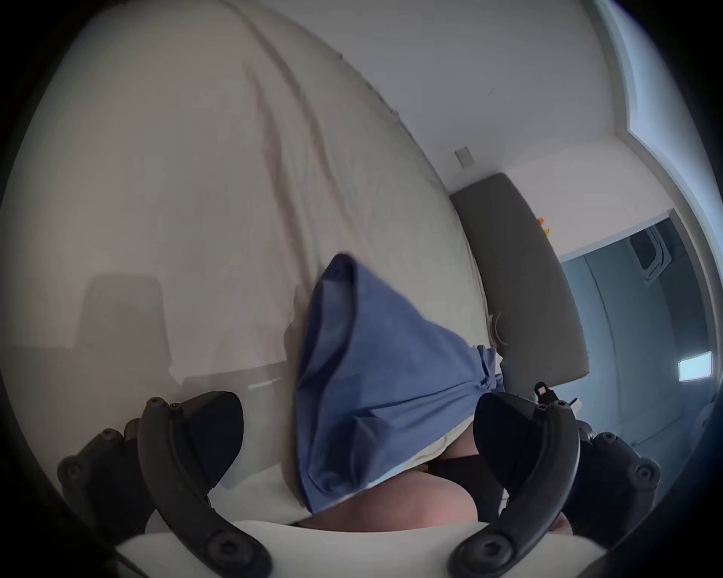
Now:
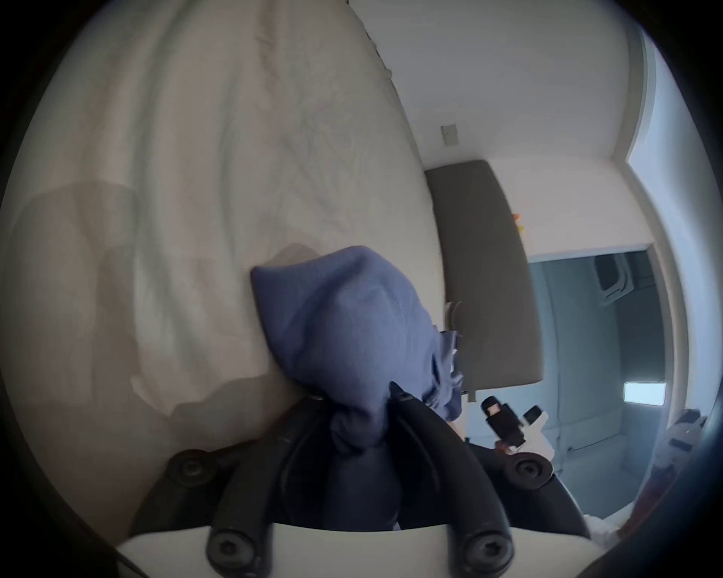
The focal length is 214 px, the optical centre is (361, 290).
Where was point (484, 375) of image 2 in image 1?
[533, 378]
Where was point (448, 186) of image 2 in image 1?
[473, 205]
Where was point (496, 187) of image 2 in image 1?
[516, 196]
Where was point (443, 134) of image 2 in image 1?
[459, 158]
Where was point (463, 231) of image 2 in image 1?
[495, 246]
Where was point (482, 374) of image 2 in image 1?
[531, 377]
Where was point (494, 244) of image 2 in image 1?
[525, 253]
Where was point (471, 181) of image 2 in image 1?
[493, 196]
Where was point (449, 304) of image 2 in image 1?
[491, 316]
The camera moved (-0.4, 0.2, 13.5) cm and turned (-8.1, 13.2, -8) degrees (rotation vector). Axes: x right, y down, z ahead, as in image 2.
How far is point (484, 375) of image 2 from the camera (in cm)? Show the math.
Match in image 1: (533, 378)
Lens distortion: too large to triangulate
Depth ≈ 86.3 cm
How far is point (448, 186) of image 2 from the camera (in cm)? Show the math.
Match in image 1: (473, 205)
Lens distortion: too large to triangulate
Depth ≈ 126.9 cm
